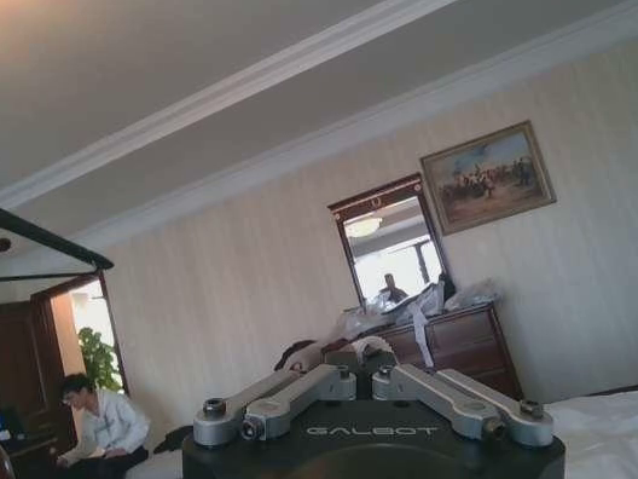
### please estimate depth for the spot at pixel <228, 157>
around 3.86 meters

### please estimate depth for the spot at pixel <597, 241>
around 3.13 meters

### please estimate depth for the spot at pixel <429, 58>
around 3.18 meters

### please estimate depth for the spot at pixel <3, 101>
around 2.61 meters

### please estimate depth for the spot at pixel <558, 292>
around 3.19 meters

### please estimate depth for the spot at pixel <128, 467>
around 3.50 meters

